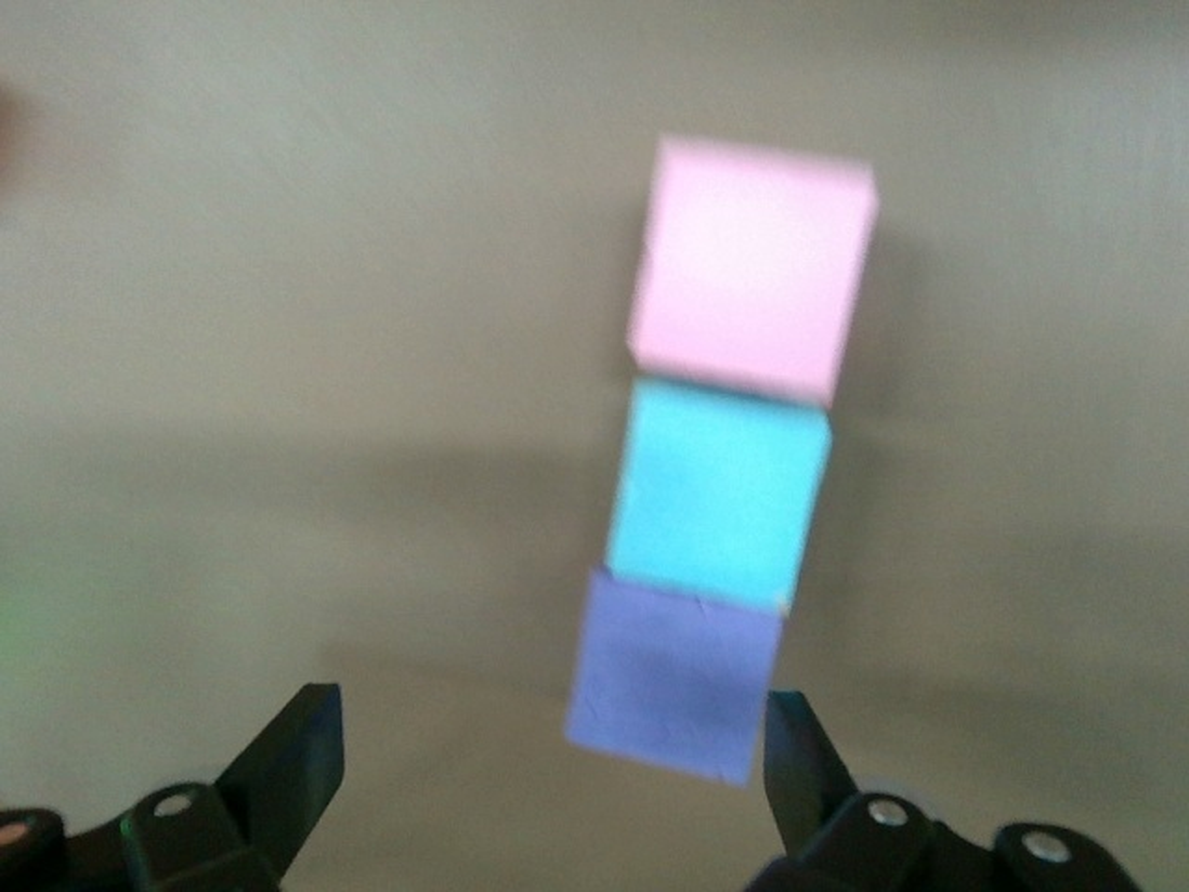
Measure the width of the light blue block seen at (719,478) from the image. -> 5.9 centimeters
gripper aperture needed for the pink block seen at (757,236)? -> 5.9 centimeters
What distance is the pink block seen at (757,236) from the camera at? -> 19.7 centimeters
